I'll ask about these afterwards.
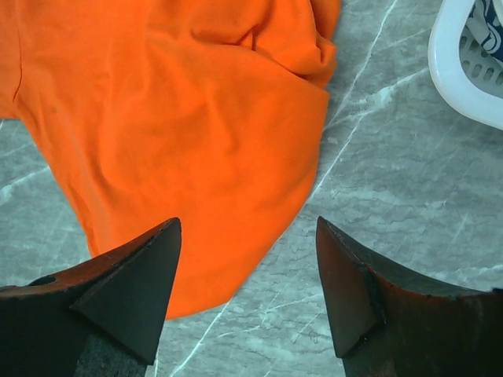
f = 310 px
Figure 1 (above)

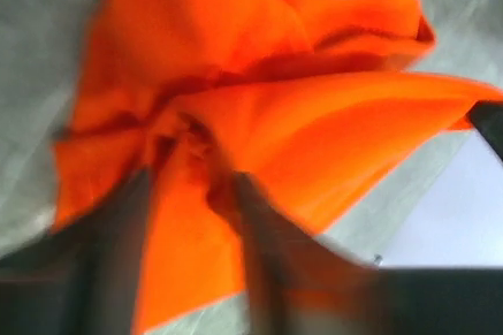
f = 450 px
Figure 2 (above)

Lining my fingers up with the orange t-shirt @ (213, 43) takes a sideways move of 0.6 centimeters to the right.
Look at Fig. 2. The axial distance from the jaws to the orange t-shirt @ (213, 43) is 4.5 centimeters.
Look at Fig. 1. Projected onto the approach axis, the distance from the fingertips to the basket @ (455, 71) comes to 6.2 centimeters.
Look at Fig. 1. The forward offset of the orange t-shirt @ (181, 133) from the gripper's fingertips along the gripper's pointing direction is 12.1 centimeters.
